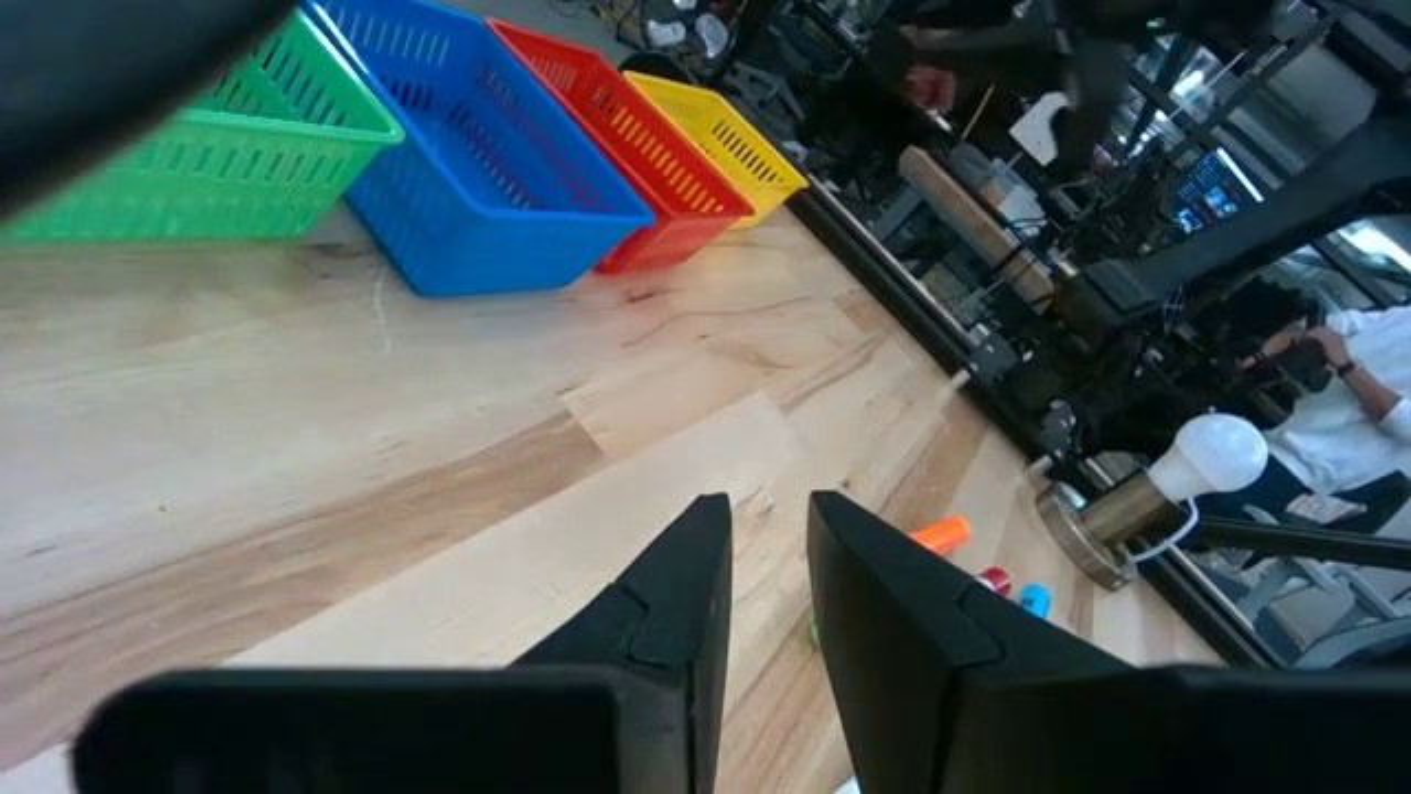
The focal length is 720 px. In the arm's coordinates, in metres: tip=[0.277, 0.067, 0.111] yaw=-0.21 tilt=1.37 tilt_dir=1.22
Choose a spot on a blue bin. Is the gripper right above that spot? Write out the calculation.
Blue bin: pixel (497, 212)
Where the gripper would land: below the image
Offset right in the image ≈ -0.066 m
Offset up in the image ≈ 0.167 m
Image right, in the arm's axes = (cos(yaw), sin(yaw)) = (cos(-0.21), sin(-0.21)) = (0.978, -0.208)
Image up, in the arm's axes = (-sin(yaw), cos(yaw)) = (0.208, 0.978)
Move = offset right × image right + offset up × image up = -0.066 × (0.978, -0.208) + 0.167 × (0.208, 0.978) = (-0.030, 0.177) m
Goal = tip + move = (0.277, 0.067) + (-0.030, 0.177) = (0.247, 0.244) m
Length of the move = √((-0.030)² + 0.177²) = 0.180 m
Lined up (within 0.02 m)? 0.180 ≥ 0.02, so no
